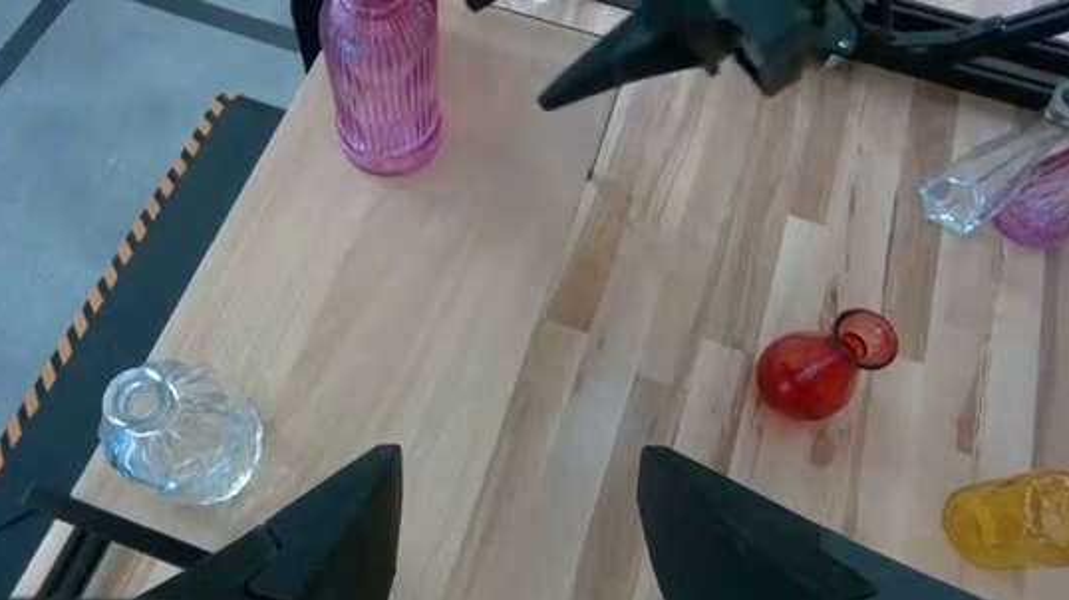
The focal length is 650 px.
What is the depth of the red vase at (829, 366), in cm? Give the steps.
True span ≈ 10.1 cm
Edges: (761, 394), (896, 340)
Span in pixels = √((896 - 761)² + (394 - 340)²) = 145 px
Depth = focal length · true span / span in pixels = 650 · 10.1 / 145 = 45.3 cm
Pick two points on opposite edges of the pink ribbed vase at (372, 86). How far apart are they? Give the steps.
True span ≈ 5.9 cm
Edges: (333, 88), (436, 84)
Span in pixels = √((436 - 333)² + (88 - 84)²) = 103 px
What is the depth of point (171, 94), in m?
1.63
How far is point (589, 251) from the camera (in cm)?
55.3
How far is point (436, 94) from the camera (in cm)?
37.5
